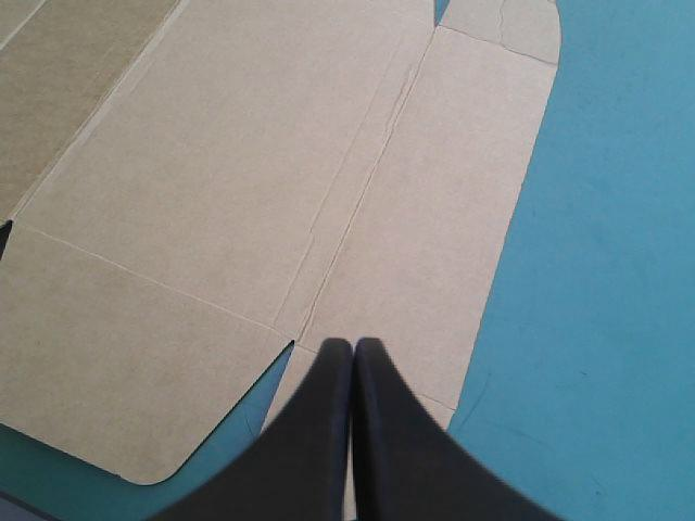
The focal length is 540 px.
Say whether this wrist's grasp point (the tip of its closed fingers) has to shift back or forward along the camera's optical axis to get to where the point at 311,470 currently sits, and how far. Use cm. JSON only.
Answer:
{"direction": "back", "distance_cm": 5.2}

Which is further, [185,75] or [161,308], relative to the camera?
[185,75]

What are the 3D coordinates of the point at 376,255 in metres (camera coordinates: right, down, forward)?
(0.019, 0.013, 0.341)

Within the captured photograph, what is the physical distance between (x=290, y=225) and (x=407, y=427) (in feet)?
0.883

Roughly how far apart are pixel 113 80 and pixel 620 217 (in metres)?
0.363

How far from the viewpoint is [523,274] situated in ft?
1.130

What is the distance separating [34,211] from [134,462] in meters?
0.166

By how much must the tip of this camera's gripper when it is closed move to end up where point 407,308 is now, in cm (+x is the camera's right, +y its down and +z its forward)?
(3.6, 1.3, 20.6)

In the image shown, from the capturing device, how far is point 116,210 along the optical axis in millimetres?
340

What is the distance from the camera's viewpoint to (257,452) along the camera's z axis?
2.95 inches

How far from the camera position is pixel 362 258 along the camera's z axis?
34.0cm

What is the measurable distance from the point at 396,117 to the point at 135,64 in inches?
7.53

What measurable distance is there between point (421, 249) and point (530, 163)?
0.348 ft

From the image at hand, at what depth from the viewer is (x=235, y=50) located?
39.9cm

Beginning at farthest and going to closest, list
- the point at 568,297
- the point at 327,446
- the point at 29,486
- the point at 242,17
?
the point at 242,17, the point at 568,297, the point at 29,486, the point at 327,446

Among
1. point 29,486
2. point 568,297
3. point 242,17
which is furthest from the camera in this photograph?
point 242,17

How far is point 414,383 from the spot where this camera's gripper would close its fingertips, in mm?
199

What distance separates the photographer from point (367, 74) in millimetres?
400

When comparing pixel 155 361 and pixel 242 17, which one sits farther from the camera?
pixel 242 17

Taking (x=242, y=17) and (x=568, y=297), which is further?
(x=242, y=17)

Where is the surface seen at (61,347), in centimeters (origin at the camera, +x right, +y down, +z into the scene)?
(-16.0, 6.3, 30.4)

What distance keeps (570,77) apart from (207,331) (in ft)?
1.065

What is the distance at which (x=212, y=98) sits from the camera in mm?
381

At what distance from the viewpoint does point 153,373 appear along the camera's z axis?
30.2 cm

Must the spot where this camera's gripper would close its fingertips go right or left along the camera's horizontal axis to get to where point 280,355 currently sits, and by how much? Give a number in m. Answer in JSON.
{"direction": "left", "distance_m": 0.039}

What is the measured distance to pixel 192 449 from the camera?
0.288 m

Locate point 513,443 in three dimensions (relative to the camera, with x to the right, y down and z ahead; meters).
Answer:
(0.093, 0.116, 0.302)
